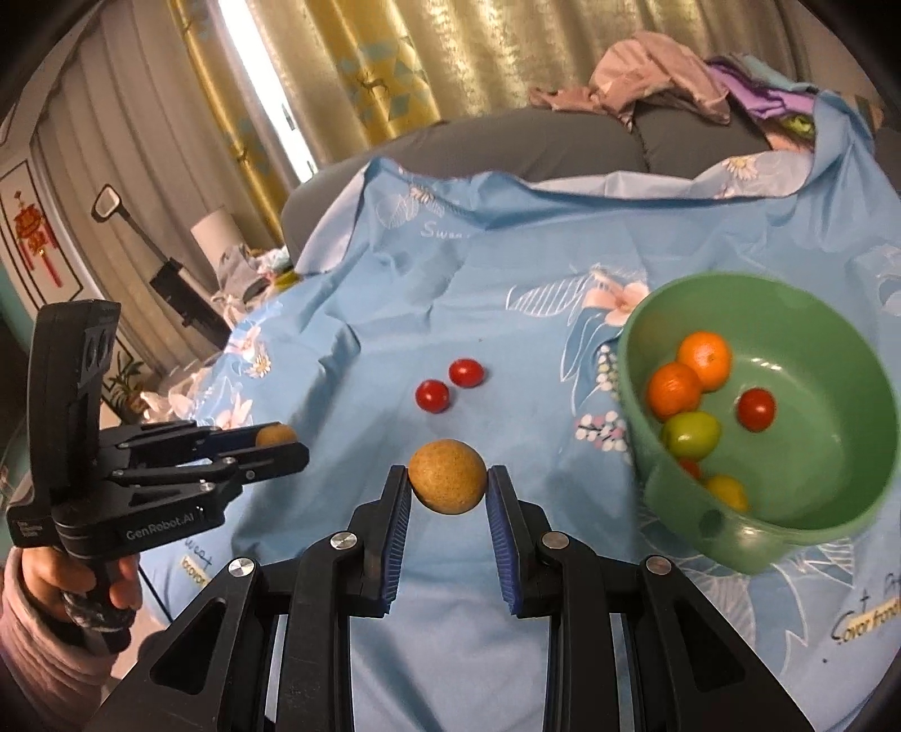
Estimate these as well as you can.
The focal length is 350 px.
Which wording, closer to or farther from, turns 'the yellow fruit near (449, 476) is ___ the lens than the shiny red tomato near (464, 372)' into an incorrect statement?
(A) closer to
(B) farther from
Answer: B
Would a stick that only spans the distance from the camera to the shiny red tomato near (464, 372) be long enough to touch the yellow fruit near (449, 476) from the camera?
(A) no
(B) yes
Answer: B
